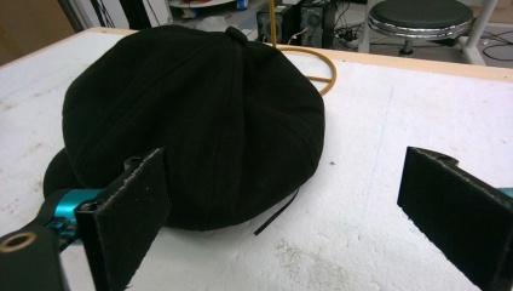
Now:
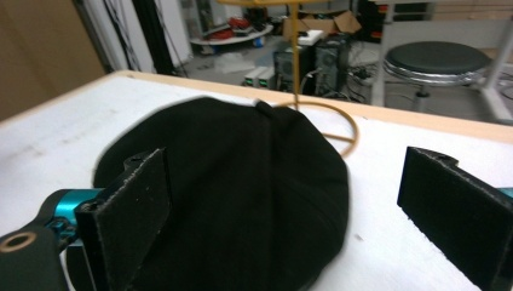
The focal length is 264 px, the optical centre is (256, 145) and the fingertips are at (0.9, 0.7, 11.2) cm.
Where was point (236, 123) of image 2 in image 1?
[208, 47]
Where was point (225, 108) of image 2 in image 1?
[195, 33]
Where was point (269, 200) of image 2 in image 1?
[241, 119]
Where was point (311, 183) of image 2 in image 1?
[286, 111]
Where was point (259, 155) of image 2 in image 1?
[231, 78]
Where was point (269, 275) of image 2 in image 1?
[242, 188]
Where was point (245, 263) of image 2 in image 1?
[217, 175]
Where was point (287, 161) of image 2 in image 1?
[262, 92]
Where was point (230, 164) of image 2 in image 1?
[200, 85]
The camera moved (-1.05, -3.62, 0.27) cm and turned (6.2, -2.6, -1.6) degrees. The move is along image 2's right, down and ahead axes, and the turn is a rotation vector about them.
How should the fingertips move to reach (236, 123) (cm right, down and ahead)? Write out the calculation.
Same point in image 1: (208, 47)
Lens distortion: small
Corrected for the turn = (208, 47) rotated by (-6.2, 2.6, 1.6) degrees = (224, 78)
Parallax in y = 78 - 123 = -45 px
Pixels from centre = 78 - 145 = -67 px
Depth = (focal length · move down - pixels from centre · move ahead) / parallax = (264 · (-3.62) - (-67) · 0.27) / (-45) = (-955.68 - (-18.09)) / (-45) = -937.59 / (-45) = 20.8 cm
Right of the camera = (x - centre x) · depth / focal length = (236 - 256) · 20.8 / 264 = -1.6 cm
Down from the camera = (y - centre y) · depth / focal length = (123 - 145) · 20.8 / 264 = -1.7 cm
Offset = (right, down, depth) - fingertips = (-1.6, -1.7, 20.8) - (0.9, 0.7, 11.2) = (-2.5, -2.4, 9.6) cm
Between the fingers? no
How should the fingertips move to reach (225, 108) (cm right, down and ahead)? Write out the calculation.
Same point in image 1: (195, 33)
Lens distortion: small
Corrected for the turn = (195, 33) rotated by (-6.2, 2.6, 1.6) degrees = (212, 65)
Parallax in y = 65 - 108 = -43 px
Pixels from centre = 65 - 145 = -80 px
Depth = (focal length · move down - pixels from centre · move ahead) / parallax = (264 · (-3.62) - (-80) · 0.27) / (-43) = (-955.68 - (-21.6)) / (-43) = -934.08 / (-43) = 21.7 cm
Right of the camera = (x - centre x) · depth / focal length = (225 - 256) · 21.7 / 264 = -2.5 cm
Down from the camera = (y - centre y) · depth / focal length = (108 - 145) · 21.7 / 264 = -3.0 cm
Offset = (right, down, depth) - fingertips = (-2.5, -3.0, 21.7) - (0.9, 0.7, 11.2) = (-3.4, -3.7, 10.5) cm
Between the fingers? no
